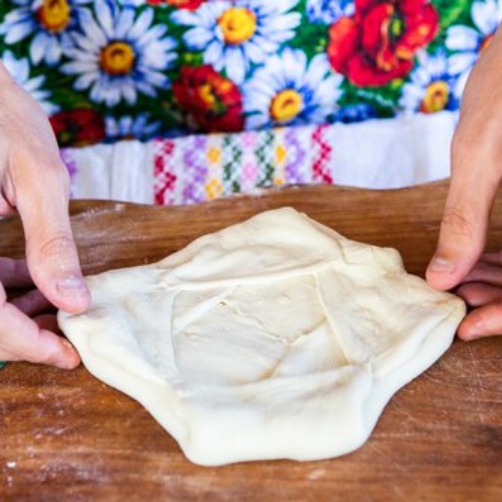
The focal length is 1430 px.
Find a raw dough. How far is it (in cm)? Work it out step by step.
Pixel: (263, 337)
Edge pixels: (77, 346), (456, 328)
Size in pixels = √((456 - 77)² + (346 - 328)²) = 379 px
Physical size ≈ 17.0 cm
Depth = focal length × physical size / size in pixels = 1430 × 17.0 / 379 = 64.1 cm
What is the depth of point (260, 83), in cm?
79.6
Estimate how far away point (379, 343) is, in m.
0.639
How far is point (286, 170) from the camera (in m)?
0.789
